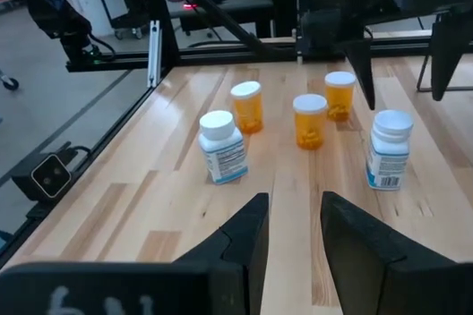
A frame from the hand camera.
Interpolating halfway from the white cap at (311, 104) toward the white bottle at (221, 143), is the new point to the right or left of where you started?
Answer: left
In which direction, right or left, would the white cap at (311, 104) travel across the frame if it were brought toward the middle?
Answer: left
